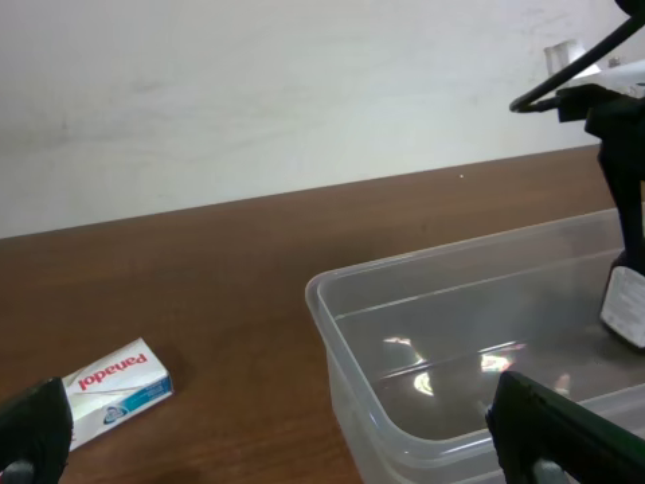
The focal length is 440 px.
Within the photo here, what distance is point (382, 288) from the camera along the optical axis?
28.1 cm

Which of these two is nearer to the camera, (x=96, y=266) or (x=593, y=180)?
(x=96, y=266)

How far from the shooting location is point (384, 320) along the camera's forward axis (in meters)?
0.292

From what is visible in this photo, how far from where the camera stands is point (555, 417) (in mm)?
77

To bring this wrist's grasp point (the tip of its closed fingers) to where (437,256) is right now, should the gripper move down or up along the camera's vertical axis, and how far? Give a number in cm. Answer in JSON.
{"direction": "up", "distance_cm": 2.5}

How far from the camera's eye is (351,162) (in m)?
0.638

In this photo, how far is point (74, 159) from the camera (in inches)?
20.94

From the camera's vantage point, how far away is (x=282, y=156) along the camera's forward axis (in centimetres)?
60.6

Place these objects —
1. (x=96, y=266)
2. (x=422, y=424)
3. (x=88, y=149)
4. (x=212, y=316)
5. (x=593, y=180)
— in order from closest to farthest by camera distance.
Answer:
(x=422, y=424), (x=212, y=316), (x=96, y=266), (x=88, y=149), (x=593, y=180)

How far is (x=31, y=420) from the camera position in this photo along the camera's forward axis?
0.077 meters

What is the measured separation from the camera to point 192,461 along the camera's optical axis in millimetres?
267

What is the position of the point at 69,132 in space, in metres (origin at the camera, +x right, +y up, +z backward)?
(-0.315, 0.137, -0.516)

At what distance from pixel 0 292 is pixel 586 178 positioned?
74.3 centimetres

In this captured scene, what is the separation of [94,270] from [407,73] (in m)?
0.474

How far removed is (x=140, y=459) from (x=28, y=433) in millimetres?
228

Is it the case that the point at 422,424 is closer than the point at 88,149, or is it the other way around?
the point at 422,424

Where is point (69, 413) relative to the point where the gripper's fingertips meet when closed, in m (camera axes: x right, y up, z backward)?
(-0.047, -0.004, 0.003)

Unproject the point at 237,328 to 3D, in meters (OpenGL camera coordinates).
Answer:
(-0.075, -0.076, -0.377)

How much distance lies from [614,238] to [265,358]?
27.0cm

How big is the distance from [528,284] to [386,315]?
0.361 feet

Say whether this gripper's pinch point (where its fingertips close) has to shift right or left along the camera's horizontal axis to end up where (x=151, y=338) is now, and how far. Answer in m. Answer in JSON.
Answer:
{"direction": "left", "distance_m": 0.140}

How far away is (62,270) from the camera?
0.474 meters

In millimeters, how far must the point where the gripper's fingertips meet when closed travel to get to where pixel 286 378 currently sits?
242

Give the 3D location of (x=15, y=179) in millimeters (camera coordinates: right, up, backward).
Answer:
(-391, 80, -521)

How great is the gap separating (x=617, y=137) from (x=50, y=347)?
0.442 meters

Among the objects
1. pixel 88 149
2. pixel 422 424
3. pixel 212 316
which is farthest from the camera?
pixel 88 149

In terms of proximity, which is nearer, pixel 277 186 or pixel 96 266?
pixel 96 266
